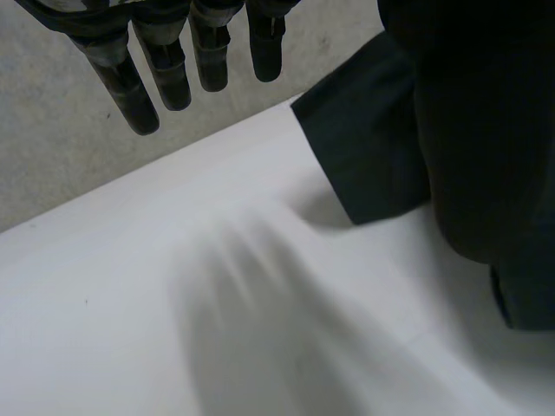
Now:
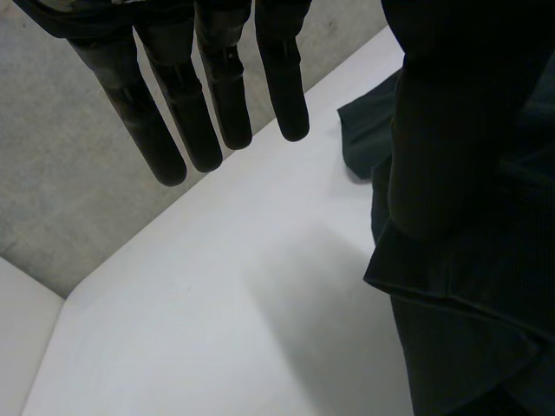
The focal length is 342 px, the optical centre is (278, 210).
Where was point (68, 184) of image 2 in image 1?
out of view
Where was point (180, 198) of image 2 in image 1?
[115, 183]
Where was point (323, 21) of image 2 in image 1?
[317, 34]
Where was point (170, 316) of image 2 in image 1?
[52, 334]
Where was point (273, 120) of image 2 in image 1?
[242, 122]
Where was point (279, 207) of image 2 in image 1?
[228, 221]
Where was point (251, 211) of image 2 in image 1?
[194, 218]
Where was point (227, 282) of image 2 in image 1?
[141, 303]
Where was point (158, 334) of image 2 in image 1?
[27, 356]
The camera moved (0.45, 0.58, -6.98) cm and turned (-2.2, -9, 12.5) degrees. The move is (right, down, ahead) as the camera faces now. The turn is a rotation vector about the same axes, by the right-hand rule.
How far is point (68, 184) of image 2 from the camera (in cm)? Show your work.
In image 1: out of view, so can't triangulate
Depth ≈ 62.5 cm
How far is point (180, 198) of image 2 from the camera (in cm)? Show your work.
In image 1: (115, 183)
Lens distortion: small
With the camera's turn undone = (115, 183) rotated by (2.2, 9, -12.5) degrees = (173, 200)
Shift in x = 173 − 180 = -7 px, too small to triangulate
Depth ≈ 69.0 cm
